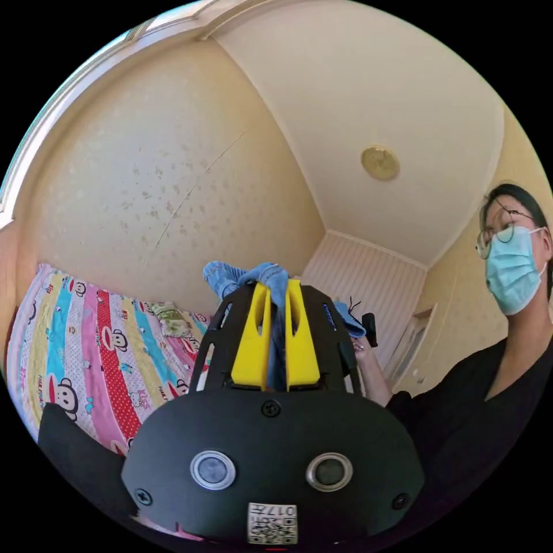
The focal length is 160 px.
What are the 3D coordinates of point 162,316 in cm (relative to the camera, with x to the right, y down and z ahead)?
(-113.2, 33.4, 132.3)

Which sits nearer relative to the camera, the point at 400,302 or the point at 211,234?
the point at 211,234

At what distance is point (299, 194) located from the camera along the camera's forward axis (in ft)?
7.940

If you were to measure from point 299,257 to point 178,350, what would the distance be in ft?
8.770

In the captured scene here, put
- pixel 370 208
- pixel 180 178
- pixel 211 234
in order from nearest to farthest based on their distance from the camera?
pixel 180 178 → pixel 211 234 → pixel 370 208

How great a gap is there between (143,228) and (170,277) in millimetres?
595

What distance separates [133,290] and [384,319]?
3.799 meters

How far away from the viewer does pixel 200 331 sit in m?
1.629

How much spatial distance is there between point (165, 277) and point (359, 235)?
11.177ft

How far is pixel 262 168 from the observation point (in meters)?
1.725

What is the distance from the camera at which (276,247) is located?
2601 mm

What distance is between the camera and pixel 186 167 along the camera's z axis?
1135 mm

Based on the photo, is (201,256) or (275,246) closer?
(201,256)

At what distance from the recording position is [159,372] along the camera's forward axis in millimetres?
789

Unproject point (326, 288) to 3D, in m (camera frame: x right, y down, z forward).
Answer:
(0.990, 0.125, 3.227)

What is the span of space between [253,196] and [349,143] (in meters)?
1.339

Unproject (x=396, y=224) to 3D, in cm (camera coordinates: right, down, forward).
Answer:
(192.3, -93.3, 214.7)

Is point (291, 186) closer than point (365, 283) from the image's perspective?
Yes

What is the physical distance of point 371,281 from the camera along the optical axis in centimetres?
294.0

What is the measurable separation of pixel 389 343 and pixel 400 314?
1.949 ft

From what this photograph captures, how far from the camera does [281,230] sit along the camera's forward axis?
249.1 centimetres

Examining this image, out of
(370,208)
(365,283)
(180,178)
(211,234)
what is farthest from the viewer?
(365,283)

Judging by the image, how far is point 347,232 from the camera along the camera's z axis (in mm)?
3212
